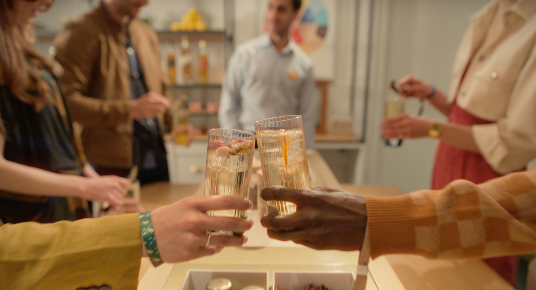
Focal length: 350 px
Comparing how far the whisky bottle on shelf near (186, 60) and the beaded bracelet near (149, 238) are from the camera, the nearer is the beaded bracelet.
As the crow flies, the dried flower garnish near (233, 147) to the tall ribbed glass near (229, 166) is 3 cm.
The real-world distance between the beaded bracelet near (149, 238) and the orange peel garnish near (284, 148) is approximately 22 cm.
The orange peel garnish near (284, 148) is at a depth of 49 cm.
